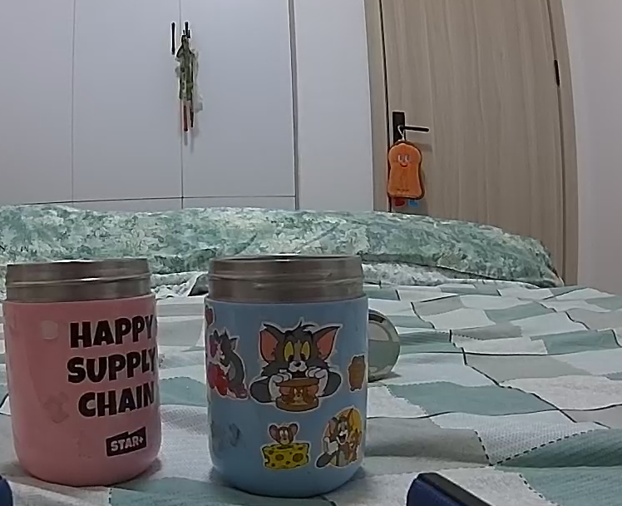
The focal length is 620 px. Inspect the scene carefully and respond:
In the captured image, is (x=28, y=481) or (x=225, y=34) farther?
(x=225, y=34)

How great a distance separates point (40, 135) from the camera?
2.266 m

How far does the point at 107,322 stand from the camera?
0.284 metres

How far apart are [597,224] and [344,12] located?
1.353 meters

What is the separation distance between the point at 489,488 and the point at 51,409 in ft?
0.711

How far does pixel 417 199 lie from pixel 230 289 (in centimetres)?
220.8

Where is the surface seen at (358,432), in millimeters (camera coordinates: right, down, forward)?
(25, 86, 295)

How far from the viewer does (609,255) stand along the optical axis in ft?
7.770

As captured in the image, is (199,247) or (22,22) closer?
(199,247)

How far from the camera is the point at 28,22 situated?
2251 mm

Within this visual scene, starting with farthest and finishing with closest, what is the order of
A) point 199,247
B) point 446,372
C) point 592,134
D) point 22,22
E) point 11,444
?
1. point 592,134
2. point 22,22
3. point 199,247
4. point 446,372
5. point 11,444

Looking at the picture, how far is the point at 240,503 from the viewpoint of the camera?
0.856 ft

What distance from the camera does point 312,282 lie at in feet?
0.946

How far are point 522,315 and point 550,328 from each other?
0.362 feet

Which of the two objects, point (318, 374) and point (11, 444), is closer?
point (318, 374)

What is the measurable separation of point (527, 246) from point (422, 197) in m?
1.131

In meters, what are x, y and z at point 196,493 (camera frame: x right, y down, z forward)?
(-0.052, 0.112, 0.272)

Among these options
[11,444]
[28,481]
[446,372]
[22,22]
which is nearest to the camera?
[28,481]

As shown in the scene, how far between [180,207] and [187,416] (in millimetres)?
2004

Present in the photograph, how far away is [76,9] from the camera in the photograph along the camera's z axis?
2277mm

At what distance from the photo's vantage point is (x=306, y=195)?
2405 mm

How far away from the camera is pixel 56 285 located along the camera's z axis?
11.12 inches

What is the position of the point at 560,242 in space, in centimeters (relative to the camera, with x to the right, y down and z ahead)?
(108.2, -6.6, 254.9)
